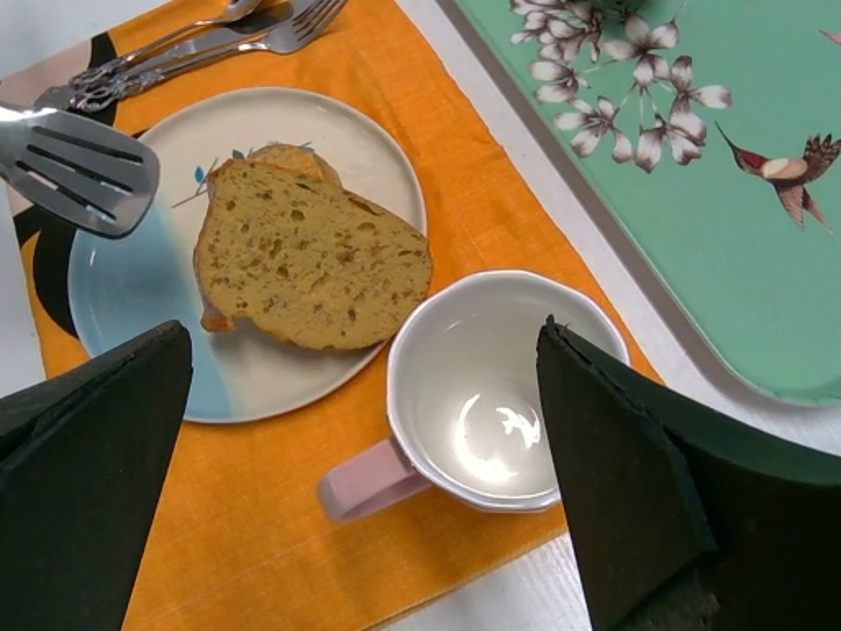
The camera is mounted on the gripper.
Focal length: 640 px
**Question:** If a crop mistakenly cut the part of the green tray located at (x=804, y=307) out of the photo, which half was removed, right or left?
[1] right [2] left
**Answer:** 1

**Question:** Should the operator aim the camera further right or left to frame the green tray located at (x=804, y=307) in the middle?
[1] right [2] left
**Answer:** 1

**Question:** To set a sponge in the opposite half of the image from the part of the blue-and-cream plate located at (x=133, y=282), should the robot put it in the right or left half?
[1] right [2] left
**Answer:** 1

